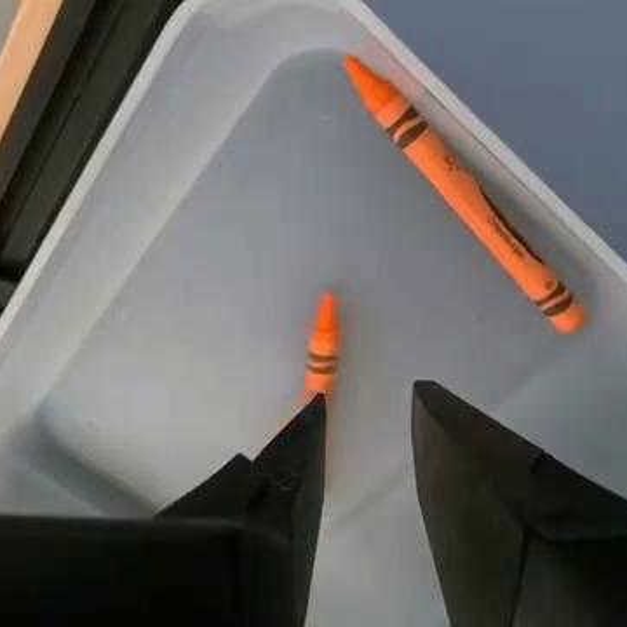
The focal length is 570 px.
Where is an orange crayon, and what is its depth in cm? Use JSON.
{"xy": [387, 105], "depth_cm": 13.6}
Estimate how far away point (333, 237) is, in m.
0.159
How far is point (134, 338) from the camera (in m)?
0.183
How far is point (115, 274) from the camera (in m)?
0.168
